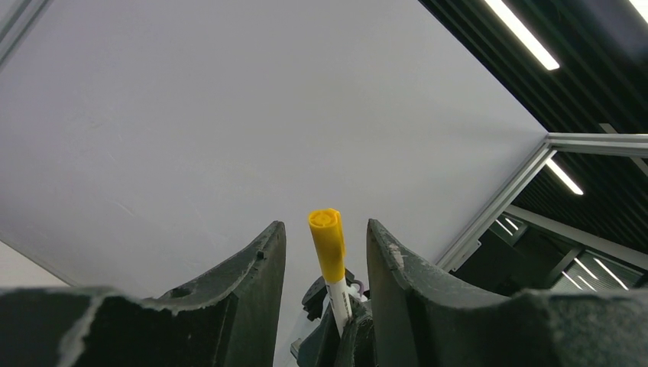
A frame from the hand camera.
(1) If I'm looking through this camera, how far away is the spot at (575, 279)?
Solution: 453.1 cm
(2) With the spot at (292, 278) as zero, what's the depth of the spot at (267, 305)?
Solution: -68.3 cm
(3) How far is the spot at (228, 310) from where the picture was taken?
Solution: 6.7 cm
